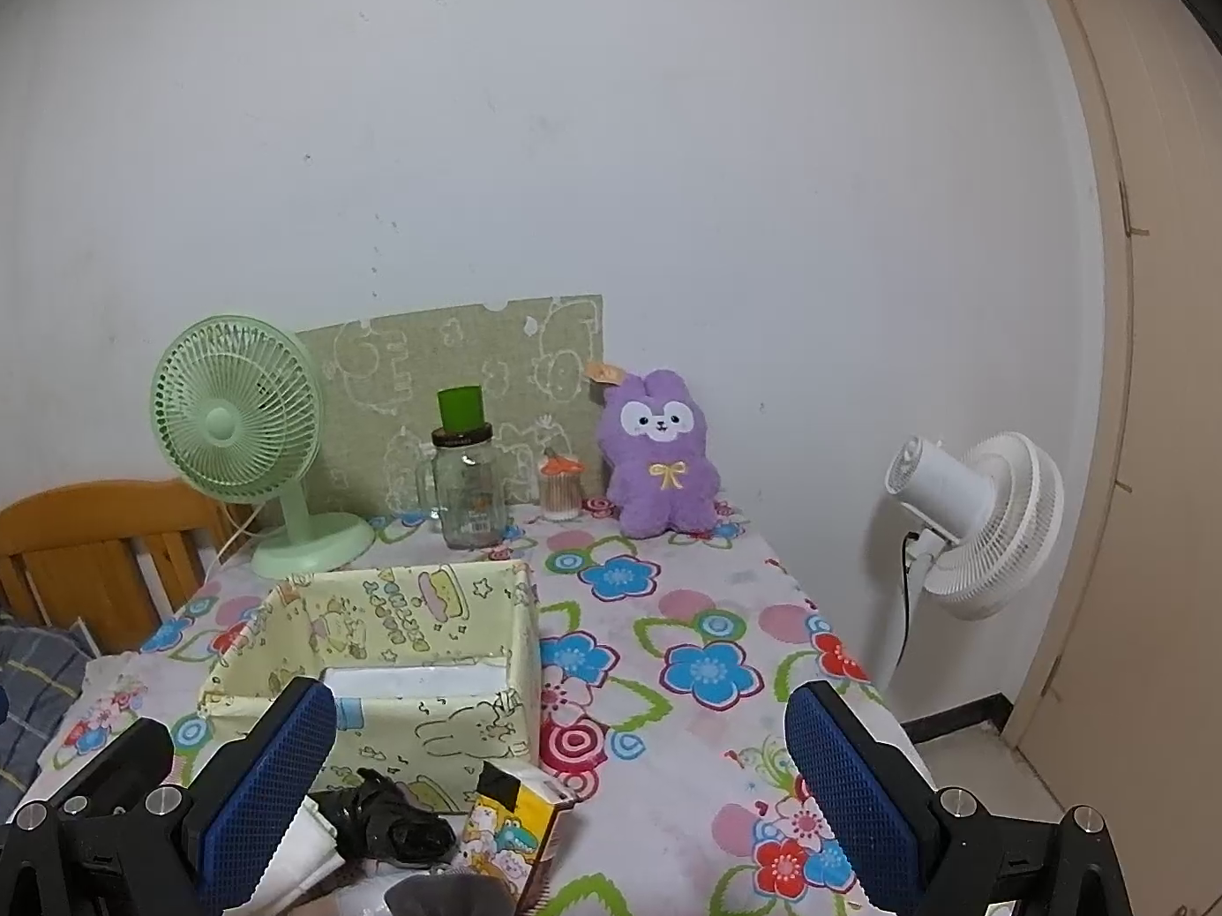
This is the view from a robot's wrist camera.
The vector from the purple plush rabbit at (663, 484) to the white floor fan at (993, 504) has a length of 48.2 centimeters.
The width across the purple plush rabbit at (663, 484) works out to 11.9 centimeters.
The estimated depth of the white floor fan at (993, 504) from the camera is 57.6 centimeters.
